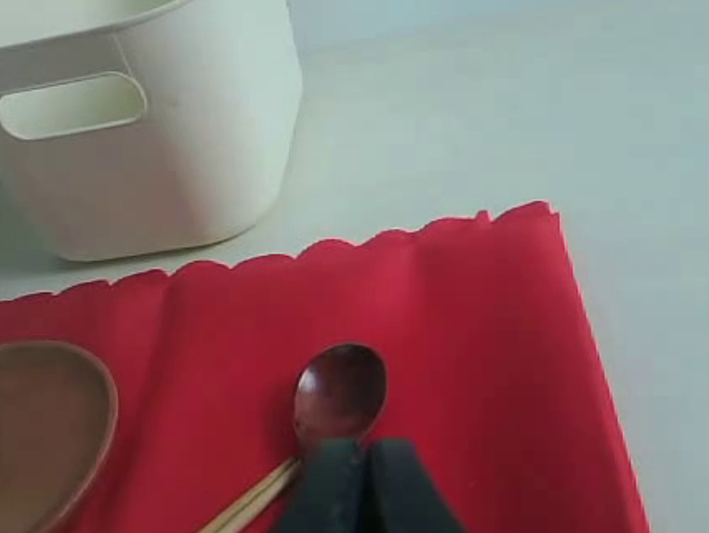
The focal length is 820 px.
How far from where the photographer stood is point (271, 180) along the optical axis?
49.7 cm

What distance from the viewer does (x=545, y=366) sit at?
34.0cm

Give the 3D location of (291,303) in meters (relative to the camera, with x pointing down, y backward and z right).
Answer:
(0.019, -0.417, -0.032)

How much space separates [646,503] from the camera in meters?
0.291

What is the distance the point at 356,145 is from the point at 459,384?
0.240m

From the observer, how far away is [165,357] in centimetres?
40.8

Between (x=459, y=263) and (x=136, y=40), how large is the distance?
0.624 feet

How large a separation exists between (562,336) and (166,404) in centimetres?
18.2

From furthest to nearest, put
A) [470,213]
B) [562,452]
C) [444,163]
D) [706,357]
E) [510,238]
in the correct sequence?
1. [444,163]
2. [470,213]
3. [510,238]
4. [706,357]
5. [562,452]

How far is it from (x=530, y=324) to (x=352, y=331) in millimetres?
84

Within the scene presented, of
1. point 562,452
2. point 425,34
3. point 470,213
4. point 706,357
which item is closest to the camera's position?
point 562,452

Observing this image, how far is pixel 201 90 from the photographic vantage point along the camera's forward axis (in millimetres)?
428

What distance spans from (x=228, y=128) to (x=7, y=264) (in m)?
0.185

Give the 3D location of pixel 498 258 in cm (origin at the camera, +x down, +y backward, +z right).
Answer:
(-0.4, -39.9, 7.1)

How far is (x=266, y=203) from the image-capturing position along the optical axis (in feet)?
1.619

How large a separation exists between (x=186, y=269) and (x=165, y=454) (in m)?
0.137

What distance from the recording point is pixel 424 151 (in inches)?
20.34

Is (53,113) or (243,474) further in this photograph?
(53,113)

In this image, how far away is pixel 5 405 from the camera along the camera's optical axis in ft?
1.309

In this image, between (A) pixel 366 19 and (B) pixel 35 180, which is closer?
(B) pixel 35 180

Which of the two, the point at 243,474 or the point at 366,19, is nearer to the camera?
the point at 243,474

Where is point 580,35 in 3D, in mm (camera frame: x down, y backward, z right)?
(-167, -595, 163)

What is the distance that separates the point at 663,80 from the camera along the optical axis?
51.9 cm
